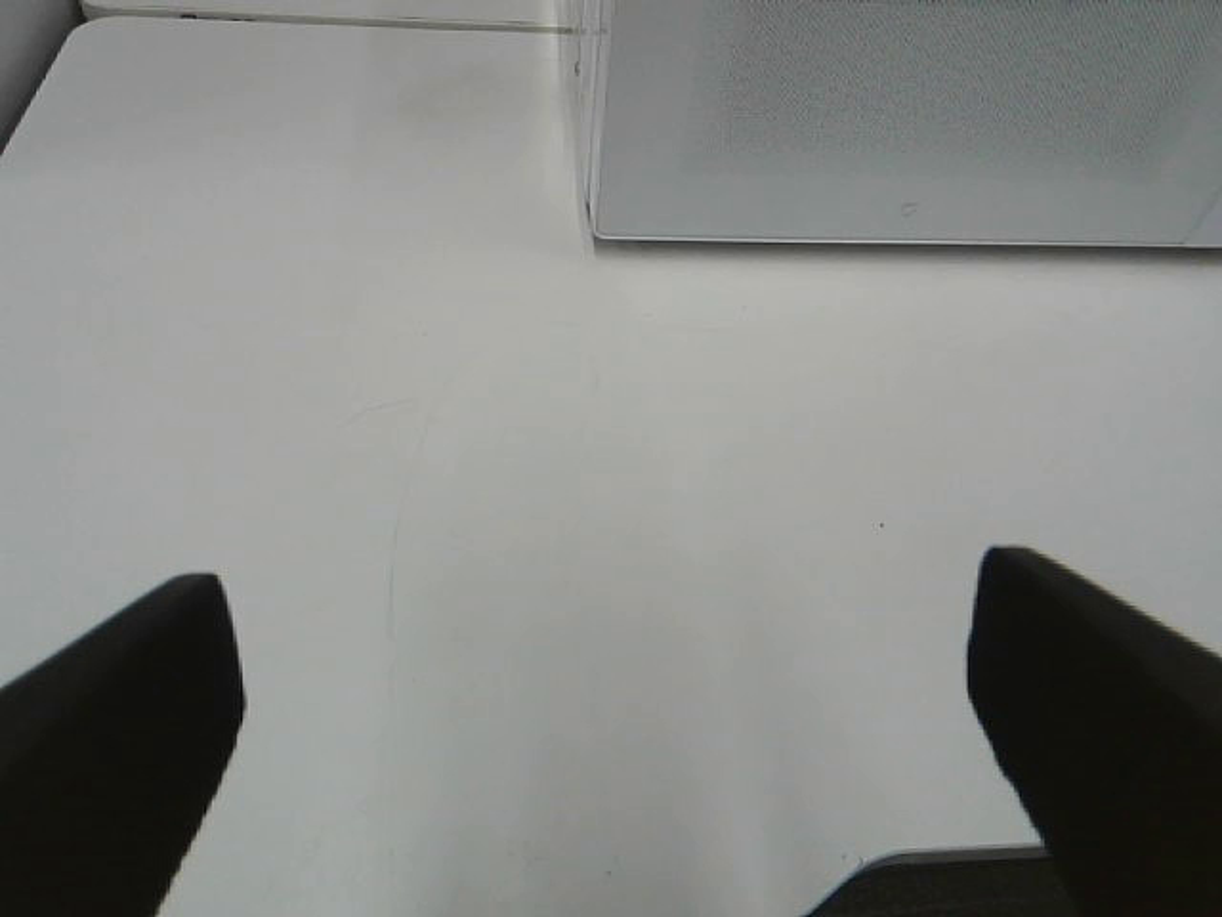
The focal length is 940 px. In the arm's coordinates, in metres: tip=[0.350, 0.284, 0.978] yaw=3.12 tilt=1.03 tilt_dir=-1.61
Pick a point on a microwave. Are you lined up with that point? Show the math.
Microwave: at (898, 115)
Where the gripper would land, going straight down: below the image
Gap right in the image ≈ 0.159 m
Gap up in the image ≈ 0.372 m
Image right, in the arm's axes = (cos(yaw), sin(yaw)) = (cos(3.12), sin(3.12)) = (-1.000, 0.022)
Image up, in the arm's axes = (-sin(yaw), cos(yaw)) = (-0.022, -1.000)
Move = gap right · image right + gap up · image up = 0.159 · (-1.000, 0.022) + 0.372 · (-0.022, -1.000) = (-0.167, -0.369) m
Target = tip + move = (0.350, 0.284) + (-0.167, -0.369) = (0.183, -0.085) m
Distance to move = √((-0.167)² + (-0.369)²) = 0.405 m
Lined up (within 0.02 m)? 0.405 ≥ 0.02, so no
